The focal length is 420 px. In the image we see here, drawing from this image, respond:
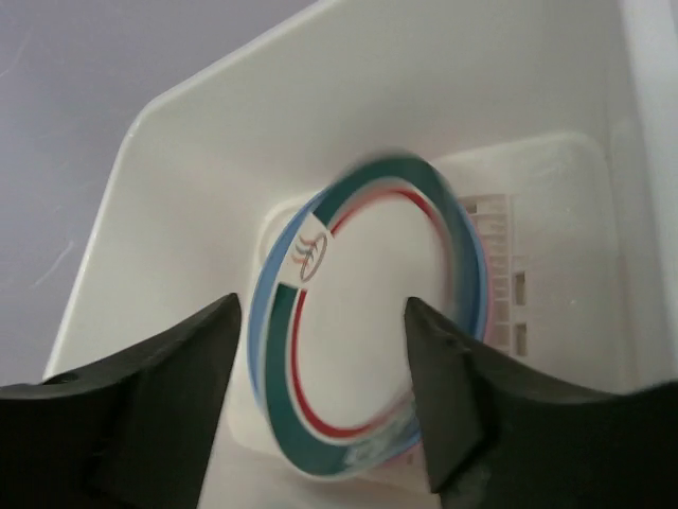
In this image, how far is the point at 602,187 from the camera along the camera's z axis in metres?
0.242

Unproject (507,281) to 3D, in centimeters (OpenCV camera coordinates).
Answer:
(10.6, 1.3, 25.9)

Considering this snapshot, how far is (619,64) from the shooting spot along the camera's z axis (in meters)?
0.142

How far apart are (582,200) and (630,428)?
23.9cm

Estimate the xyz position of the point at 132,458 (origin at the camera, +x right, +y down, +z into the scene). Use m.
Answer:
(-0.036, 0.034, 0.071)

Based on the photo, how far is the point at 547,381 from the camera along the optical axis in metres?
0.079

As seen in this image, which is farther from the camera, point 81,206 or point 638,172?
point 81,206

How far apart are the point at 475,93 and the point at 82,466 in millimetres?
269

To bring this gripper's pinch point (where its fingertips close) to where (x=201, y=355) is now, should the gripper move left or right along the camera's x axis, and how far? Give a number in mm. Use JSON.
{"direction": "left", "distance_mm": 29}

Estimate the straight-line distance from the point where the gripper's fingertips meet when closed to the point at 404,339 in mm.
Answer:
121

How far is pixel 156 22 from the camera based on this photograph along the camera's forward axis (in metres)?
0.379

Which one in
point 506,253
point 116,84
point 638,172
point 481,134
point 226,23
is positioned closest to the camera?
point 638,172

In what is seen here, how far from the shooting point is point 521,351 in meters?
0.243

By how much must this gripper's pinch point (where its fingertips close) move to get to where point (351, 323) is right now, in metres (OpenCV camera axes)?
(0.014, 0.026, 0.133)

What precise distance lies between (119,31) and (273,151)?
181 millimetres

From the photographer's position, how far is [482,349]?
9.8cm

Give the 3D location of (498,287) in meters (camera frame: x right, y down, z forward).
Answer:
(0.100, 0.017, 0.261)

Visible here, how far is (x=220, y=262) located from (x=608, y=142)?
0.312 metres

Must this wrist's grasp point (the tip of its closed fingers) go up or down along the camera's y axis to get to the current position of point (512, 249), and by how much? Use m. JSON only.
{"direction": "up", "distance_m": 0.024}

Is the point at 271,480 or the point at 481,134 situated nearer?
the point at 481,134

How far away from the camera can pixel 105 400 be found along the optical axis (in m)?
0.062

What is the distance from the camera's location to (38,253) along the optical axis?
39.5 cm

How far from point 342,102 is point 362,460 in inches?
8.77

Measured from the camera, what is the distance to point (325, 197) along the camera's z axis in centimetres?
28.3

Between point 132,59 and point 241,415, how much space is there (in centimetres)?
34.0

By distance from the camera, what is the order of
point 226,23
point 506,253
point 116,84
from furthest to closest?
point 226,23
point 116,84
point 506,253
